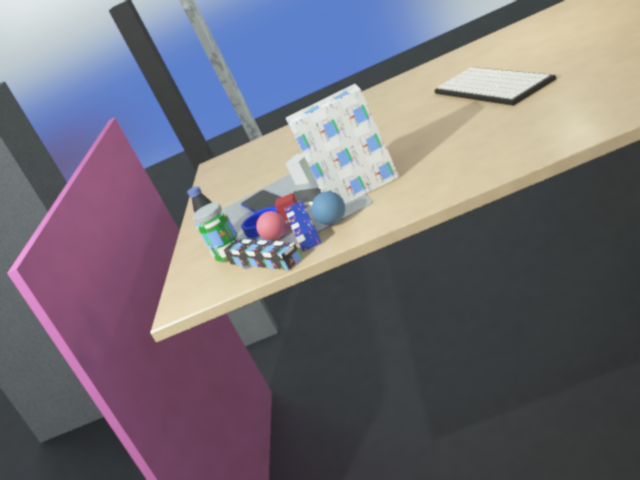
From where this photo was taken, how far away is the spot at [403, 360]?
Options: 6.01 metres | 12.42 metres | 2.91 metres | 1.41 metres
2.91 metres
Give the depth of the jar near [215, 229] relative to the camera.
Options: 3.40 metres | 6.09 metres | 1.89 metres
1.89 metres
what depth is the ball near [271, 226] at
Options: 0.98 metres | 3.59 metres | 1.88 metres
1.88 metres
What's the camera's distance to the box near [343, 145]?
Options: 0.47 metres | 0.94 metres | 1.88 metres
1.88 metres
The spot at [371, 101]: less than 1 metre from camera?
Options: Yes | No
No
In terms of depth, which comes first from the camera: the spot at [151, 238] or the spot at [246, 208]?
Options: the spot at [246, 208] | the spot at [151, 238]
the spot at [246, 208]
